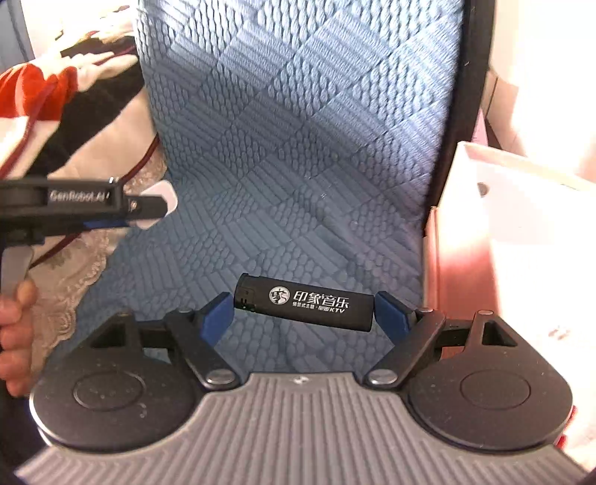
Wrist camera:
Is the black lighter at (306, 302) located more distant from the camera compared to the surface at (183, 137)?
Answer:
No.
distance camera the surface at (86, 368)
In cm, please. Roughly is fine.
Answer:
About 5 cm.
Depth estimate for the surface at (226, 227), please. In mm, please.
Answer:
About 315 mm.
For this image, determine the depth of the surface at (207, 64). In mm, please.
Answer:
About 254 mm.
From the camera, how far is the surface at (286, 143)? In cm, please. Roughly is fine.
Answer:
About 32 cm.
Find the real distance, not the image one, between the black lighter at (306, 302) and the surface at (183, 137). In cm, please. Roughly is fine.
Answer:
About 30 cm.
